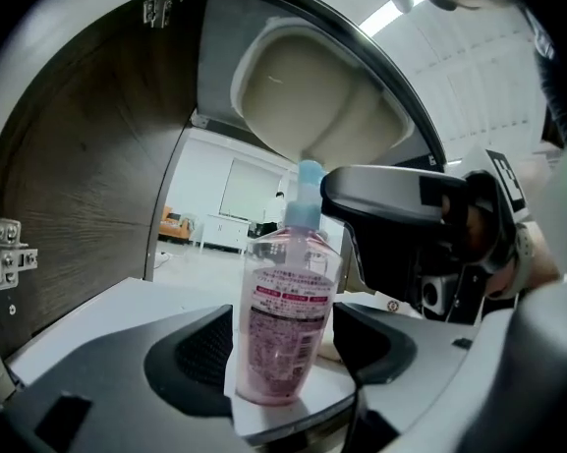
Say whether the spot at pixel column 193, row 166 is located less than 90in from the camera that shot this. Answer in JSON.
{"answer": false}
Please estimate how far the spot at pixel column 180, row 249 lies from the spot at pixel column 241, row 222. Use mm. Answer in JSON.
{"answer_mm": 1457}
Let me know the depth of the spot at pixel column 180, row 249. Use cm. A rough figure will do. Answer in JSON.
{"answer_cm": 221}
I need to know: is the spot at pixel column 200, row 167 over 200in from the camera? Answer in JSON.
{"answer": false}
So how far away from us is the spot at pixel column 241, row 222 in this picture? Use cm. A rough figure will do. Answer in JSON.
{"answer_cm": 333}
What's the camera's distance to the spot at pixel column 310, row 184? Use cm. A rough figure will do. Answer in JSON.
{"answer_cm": 11}
